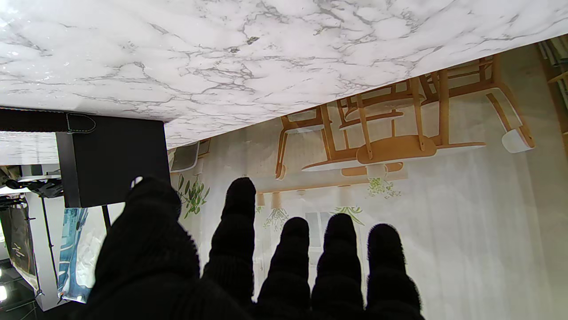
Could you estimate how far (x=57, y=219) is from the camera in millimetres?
2331

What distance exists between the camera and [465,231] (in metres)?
0.526

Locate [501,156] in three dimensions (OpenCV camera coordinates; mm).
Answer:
(479, -30, 516)

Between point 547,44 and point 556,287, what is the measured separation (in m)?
0.501

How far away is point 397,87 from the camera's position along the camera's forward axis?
59.9 centimetres

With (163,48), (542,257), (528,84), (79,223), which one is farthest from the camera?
(79,223)

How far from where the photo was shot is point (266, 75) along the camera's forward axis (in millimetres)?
321

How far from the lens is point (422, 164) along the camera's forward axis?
0.575 m

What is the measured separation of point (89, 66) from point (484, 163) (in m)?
0.707

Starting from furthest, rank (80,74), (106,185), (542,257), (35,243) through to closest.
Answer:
1. (35,243)
2. (542,257)
3. (106,185)
4. (80,74)

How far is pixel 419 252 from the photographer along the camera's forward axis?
21.96 inches

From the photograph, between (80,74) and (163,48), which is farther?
(80,74)

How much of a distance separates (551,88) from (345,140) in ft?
1.419

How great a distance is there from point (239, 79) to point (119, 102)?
181 millimetres

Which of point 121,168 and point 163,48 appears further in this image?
point 121,168

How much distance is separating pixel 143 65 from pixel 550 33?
481 millimetres

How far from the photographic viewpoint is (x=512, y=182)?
503 mm

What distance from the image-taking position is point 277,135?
2.479 feet

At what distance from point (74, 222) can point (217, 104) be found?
2634 mm

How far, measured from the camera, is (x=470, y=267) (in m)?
0.515

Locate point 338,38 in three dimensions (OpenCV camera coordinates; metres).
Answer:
(0.062, -0.136, 0.250)

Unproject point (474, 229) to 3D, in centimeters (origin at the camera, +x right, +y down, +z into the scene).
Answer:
(42.4, 12.9, 52.0)
